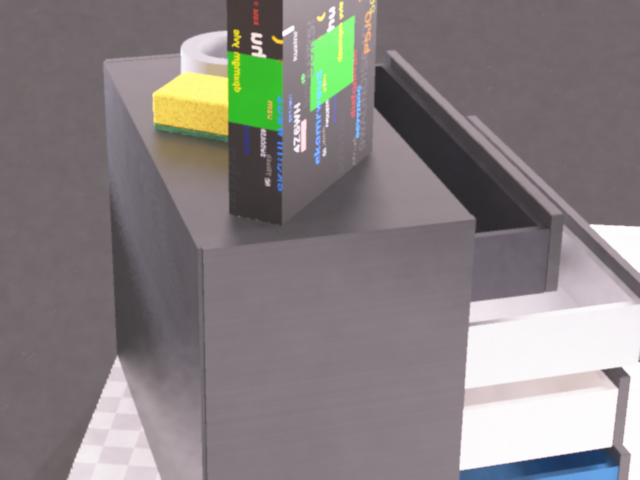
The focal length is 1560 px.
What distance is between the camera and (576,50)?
197.70 inches

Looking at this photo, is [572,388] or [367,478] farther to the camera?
[572,388]

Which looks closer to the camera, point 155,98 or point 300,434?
point 300,434

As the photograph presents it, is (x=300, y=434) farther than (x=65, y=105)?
No

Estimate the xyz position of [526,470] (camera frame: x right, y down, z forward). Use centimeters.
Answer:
(21.9, 24.5, 166.2)

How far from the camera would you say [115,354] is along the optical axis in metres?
3.22

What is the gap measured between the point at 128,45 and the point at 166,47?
12.4 cm

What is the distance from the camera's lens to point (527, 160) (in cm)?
418.7

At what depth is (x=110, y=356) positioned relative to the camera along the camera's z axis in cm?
320.9

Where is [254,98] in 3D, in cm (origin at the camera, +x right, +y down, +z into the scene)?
(-5.5, -11.9, 131.4)

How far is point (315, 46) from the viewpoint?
1340mm

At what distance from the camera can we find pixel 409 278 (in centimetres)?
137.8

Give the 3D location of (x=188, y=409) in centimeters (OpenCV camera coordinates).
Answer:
(-12.1, 15.6, 144.3)

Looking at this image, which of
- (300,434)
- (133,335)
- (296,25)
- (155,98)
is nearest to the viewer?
(296,25)

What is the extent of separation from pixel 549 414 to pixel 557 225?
0.20 m

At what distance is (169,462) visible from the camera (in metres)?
1.59

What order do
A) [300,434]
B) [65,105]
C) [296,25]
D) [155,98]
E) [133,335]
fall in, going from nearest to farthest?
1. [296,25]
2. [300,434]
3. [155,98]
4. [133,335]
5. [65,105]

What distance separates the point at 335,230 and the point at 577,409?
337 millimetres

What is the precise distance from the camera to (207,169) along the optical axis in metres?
1.46

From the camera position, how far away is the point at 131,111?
159.6 centimetres

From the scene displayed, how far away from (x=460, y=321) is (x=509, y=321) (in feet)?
0.20

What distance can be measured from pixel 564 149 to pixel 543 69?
65.5 cm

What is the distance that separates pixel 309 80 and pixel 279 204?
110 mm
